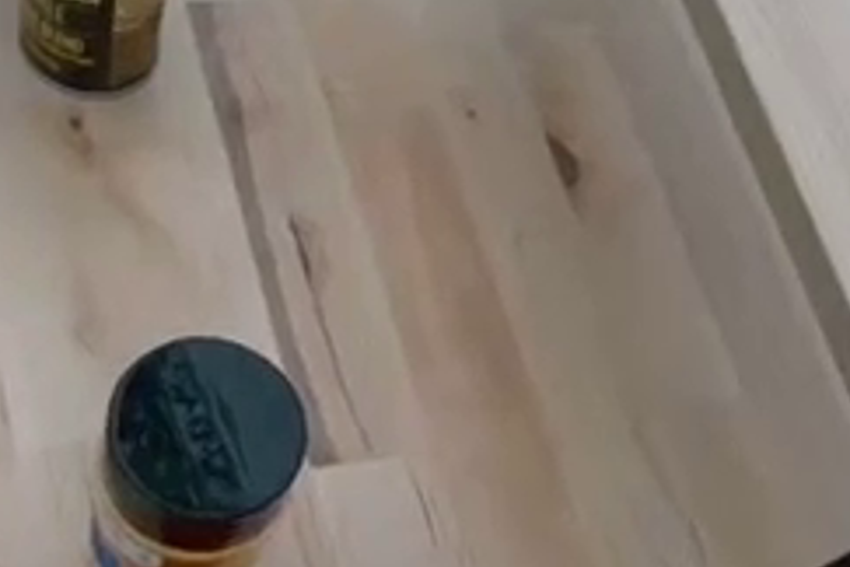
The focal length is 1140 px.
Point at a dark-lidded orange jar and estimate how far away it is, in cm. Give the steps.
Pixel: (204, 453)
Edge pixels: (104, 456), (295, 479)
Apparent size = √((295 − 104)² + (479 − 456)²) = 192 px
Physical size ≈ 4.1 cm
Depth = focal length × physical size / apparent size = 1140 × 4.1 / 192 = 24.3 cm
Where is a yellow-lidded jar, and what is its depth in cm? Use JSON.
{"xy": [110, 54], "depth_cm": 39.2}
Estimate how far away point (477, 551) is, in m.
0.382
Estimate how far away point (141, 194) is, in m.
0.399
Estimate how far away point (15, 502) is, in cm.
34.5
